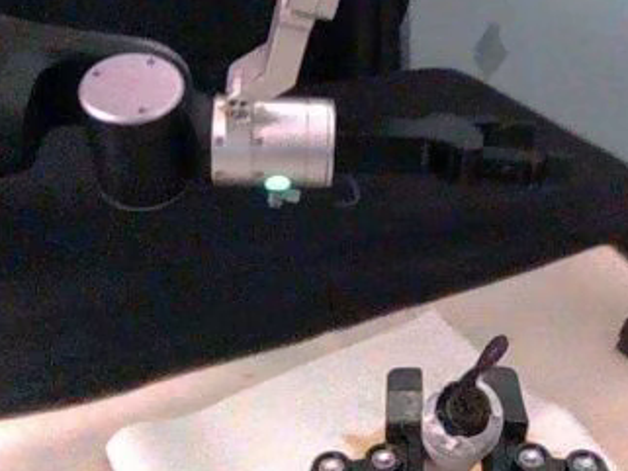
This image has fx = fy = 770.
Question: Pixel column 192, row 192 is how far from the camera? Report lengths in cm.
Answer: 71.4 centimeters.

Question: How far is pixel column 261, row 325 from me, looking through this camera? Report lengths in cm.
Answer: 55.3 centimeters.

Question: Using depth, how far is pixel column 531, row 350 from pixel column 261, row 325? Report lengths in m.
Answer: 0.186 meters.

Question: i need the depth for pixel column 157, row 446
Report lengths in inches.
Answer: 18.0 inches.

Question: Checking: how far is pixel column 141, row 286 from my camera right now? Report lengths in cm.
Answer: 59.7 centimeters.

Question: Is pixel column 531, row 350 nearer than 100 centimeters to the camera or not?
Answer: Yes.

